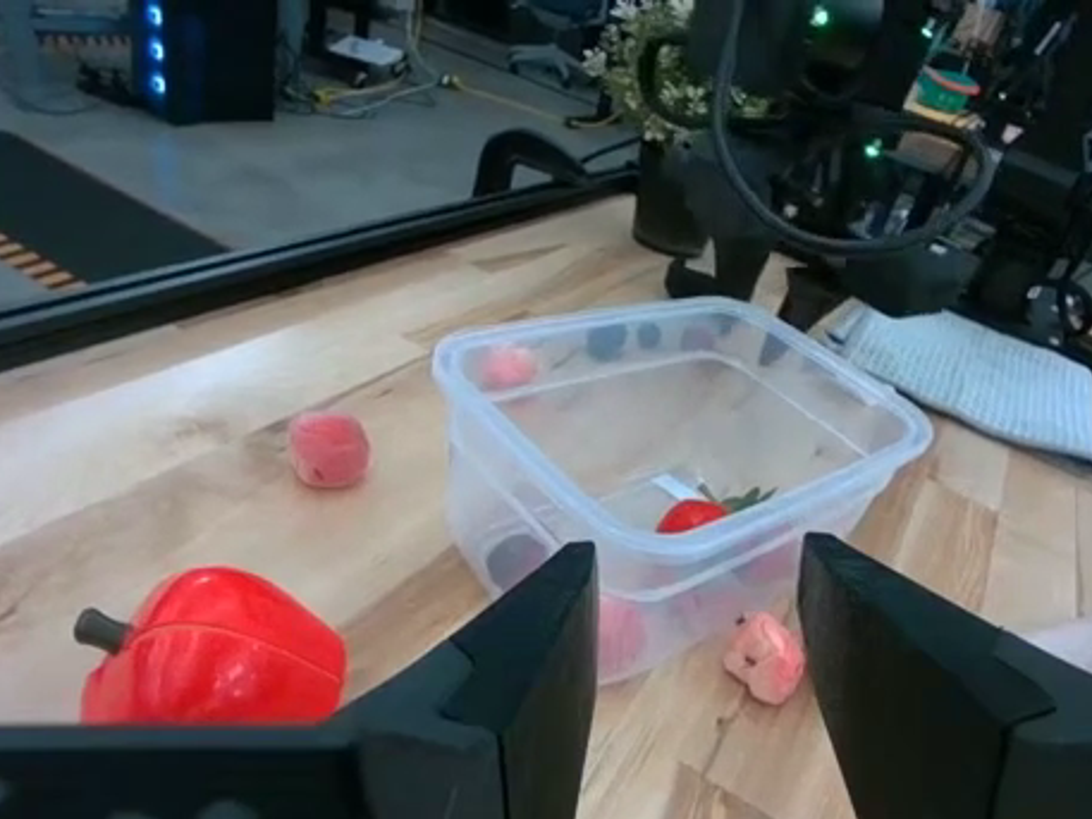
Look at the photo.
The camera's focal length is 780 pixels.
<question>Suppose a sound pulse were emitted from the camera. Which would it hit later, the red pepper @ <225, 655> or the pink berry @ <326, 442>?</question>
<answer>the pink berry</answer>
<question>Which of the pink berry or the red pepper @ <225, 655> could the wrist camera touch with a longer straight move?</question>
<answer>the pink berry</answer>
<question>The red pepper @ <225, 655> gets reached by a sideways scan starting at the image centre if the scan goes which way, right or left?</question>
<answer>left</answer>
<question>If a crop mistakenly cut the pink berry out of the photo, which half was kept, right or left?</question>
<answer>right</answer>
